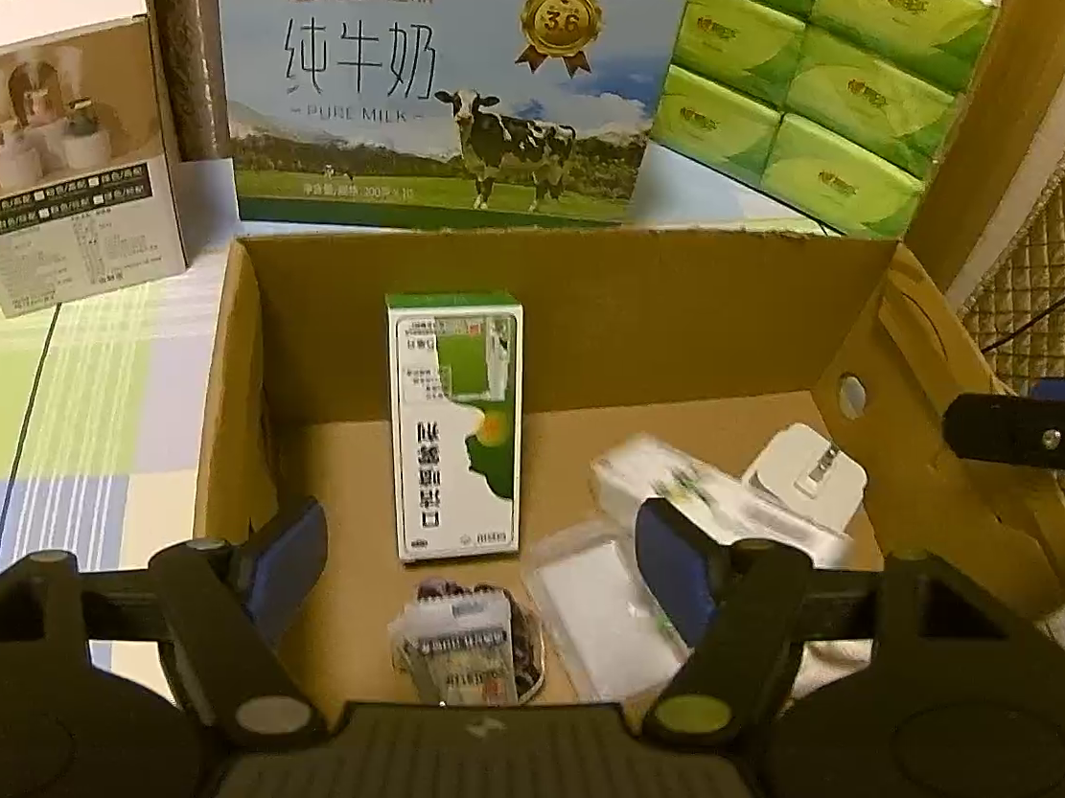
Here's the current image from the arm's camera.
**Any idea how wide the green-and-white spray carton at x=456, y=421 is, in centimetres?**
5.5 cm

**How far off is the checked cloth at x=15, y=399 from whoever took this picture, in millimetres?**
348 mm

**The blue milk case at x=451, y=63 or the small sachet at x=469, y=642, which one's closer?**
the small sachet

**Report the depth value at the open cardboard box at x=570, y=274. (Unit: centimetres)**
31.2 cm

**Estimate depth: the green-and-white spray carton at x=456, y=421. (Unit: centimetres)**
29.4 cm

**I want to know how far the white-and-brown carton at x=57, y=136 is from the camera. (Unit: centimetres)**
32.4 cm

